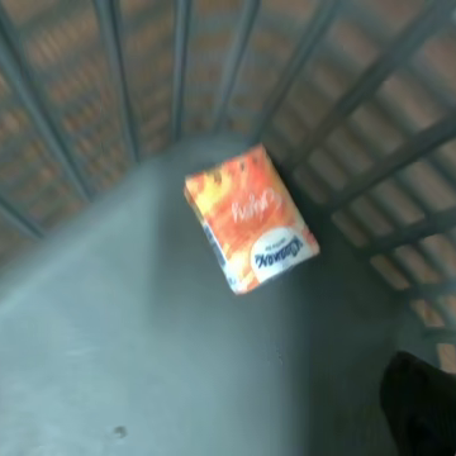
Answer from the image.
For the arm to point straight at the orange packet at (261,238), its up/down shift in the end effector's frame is 0.042 m down.
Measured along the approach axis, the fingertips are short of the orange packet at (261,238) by 0.149 m.
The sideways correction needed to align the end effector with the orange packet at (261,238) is 0.046 m right.
